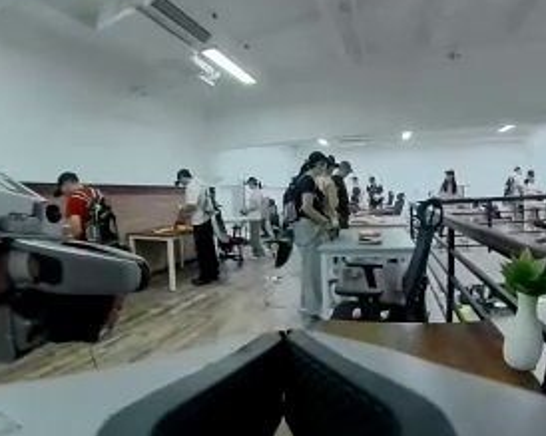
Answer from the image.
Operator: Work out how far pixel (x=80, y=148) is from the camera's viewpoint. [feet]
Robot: 10.6ft
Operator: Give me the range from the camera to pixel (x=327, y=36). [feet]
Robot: 12.0ft
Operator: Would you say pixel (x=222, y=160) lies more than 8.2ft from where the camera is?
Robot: yes
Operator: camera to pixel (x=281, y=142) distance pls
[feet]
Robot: 16.1ft
